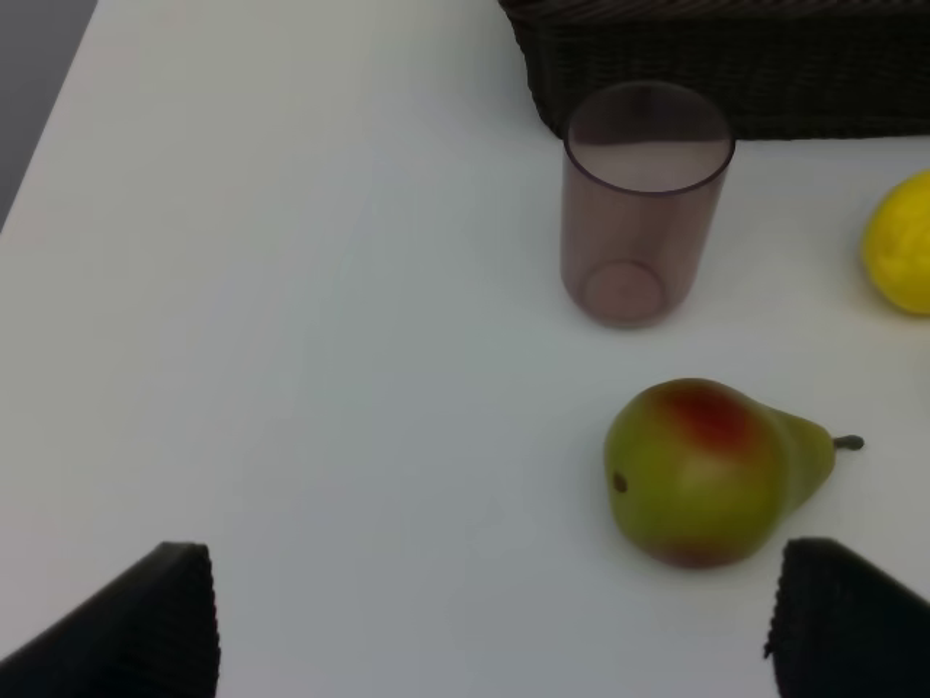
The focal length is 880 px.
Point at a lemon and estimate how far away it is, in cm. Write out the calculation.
Pixel: (895, 246)
Opposite edges: (895, 188), (895, 304)
Size in the image = 304 − 188 = 116 px
True size ≈ 4.6 cm
Distance from the camera = focal length × true size / size in the image = 880 × 4.6 / 116 = 34.9 cm
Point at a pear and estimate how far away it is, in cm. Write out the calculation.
Pixel: (708, 466)
Opposite edges: (606, 439), (791, 511)
Size in the image = √((791 − 606)² + (511 − 439)²) = 199 px
True size ≈ 6.3 cm
Distance from the camera = focal length × true size / size in the image = 880 × 6.3 / 199 = 27.9 cm
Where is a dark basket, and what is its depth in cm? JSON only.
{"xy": [795, 69], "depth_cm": 38.3}
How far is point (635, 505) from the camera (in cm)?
28.6
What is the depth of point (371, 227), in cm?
40.6
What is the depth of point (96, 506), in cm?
33.4
